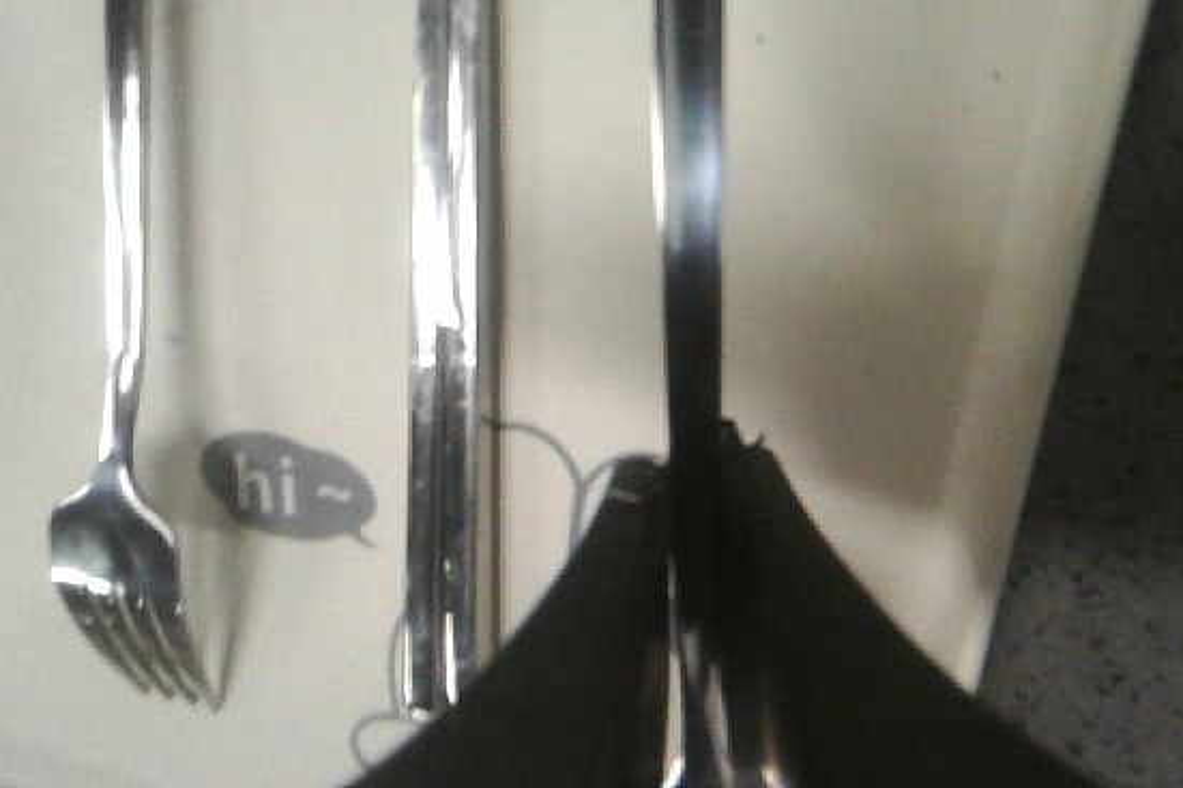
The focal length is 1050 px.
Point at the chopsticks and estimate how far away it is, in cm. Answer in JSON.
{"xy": [447, 185], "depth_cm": 16.2}
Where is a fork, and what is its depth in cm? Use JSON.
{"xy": [125, 185], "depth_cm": 17.4}
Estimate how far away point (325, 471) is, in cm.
17.7
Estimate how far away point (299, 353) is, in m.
0.174
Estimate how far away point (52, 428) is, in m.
0.188
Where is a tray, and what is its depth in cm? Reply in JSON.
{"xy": [902, 80], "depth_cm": 14.4}
